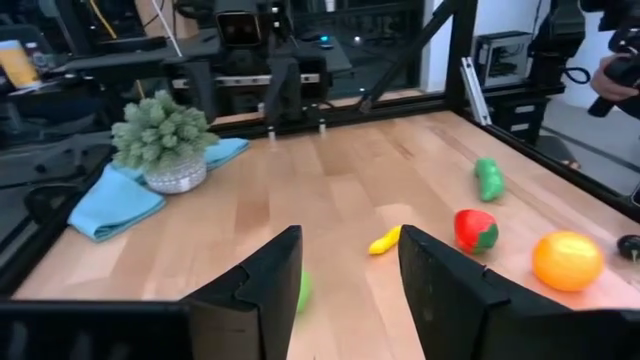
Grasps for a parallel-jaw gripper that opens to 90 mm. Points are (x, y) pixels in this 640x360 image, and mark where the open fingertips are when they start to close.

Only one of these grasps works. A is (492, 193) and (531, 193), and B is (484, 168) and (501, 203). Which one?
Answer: B

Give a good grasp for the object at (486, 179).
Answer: [[470, 183], [507, 185]]

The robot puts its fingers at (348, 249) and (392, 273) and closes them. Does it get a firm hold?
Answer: No

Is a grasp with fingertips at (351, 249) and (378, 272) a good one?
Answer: No

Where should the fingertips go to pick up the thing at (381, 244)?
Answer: [[349, 259], [410, 239]]

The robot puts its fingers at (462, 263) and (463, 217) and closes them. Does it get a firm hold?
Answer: Yes

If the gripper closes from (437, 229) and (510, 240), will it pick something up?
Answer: Yes

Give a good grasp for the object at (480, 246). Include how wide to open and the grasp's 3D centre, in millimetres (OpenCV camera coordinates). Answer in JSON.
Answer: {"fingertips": [[433, 234], [516, 249]], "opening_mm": 83, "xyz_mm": [162, 63, 348]}

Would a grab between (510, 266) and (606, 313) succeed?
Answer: No

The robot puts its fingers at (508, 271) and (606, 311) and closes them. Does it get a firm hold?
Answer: No

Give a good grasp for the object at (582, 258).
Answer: [[519, 251], [612, 288]]

